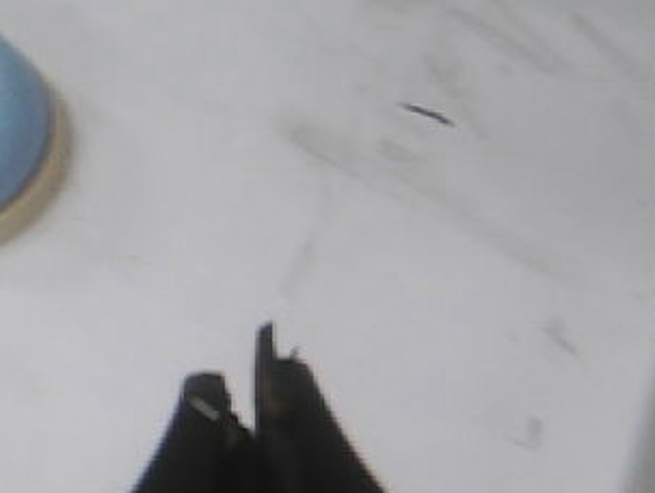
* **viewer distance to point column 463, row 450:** 10.5 in
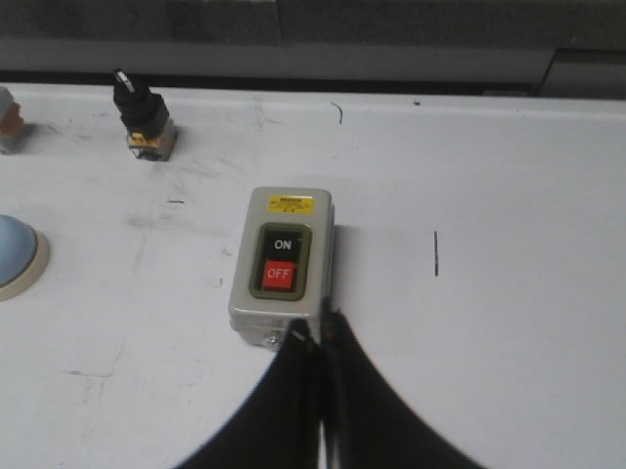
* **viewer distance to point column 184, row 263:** 14.0 in
